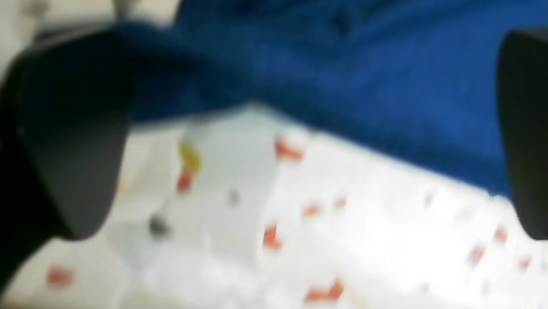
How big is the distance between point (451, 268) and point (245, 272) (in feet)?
0.30

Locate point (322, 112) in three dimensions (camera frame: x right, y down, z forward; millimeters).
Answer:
(20, -18, 200)

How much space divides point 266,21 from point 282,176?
62 mm

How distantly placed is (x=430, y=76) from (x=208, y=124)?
97mm

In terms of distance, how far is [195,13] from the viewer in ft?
0.61

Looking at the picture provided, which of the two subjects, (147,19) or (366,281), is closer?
(147,19)

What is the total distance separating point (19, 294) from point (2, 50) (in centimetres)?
8.0

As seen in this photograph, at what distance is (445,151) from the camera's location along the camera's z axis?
0.697ft

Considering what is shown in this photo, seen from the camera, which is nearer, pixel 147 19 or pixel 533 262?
pixel 147 19

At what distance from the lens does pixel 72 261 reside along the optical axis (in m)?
0.18

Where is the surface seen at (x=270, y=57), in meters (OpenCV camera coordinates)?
(-0.001, -0.038, 0.190)

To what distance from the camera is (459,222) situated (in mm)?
221

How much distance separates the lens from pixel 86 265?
17.9 cm

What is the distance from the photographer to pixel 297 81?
0.19 metres

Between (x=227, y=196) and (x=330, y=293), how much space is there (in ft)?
0.19

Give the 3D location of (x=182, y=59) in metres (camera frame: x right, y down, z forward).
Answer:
(-0.033, -0.035, 0.181)

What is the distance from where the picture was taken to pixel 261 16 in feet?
0.63

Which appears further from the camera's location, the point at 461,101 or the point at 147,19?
the point at 461,101

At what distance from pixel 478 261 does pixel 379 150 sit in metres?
0.07

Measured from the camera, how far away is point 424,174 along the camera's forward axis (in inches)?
8.48

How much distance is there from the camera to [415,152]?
8.30 inches
